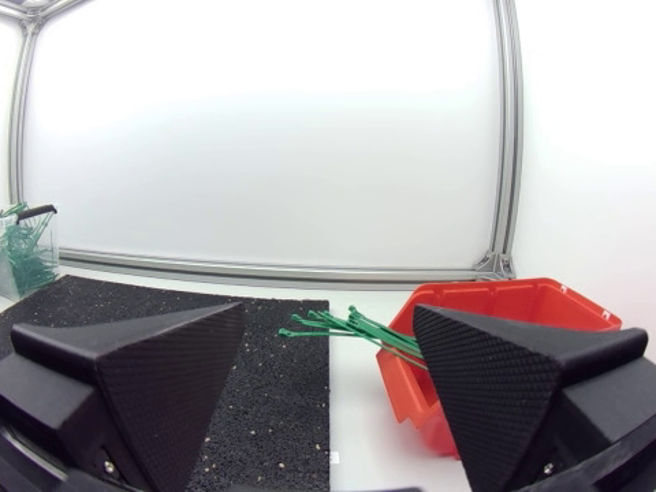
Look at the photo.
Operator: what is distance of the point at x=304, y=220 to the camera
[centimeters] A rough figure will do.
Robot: About 63 centimeters
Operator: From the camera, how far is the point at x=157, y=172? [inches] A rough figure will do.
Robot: About 23 inches
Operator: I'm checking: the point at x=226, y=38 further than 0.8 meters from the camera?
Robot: No
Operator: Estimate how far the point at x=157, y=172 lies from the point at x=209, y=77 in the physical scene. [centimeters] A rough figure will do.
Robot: About 24 centimeters
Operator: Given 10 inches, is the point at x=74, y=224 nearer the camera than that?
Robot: No
